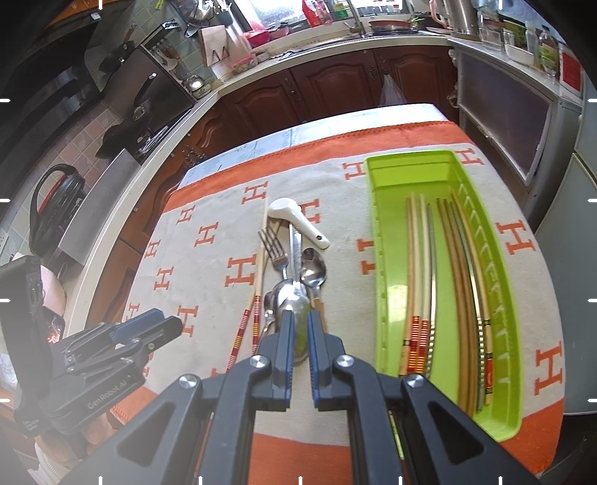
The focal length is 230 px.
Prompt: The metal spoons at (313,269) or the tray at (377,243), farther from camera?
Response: the metal spoons

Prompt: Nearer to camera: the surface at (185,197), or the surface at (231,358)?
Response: the surface at (231,358)

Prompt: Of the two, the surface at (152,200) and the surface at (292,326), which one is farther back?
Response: the surface at (152,200)

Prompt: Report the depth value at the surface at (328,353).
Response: about 8.6 centimeters

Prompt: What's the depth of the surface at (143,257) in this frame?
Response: about 42.5 centimeters

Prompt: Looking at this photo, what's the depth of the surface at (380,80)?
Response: about 72.0 centimeters

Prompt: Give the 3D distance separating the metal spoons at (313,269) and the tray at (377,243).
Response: about 8.0 centimeters

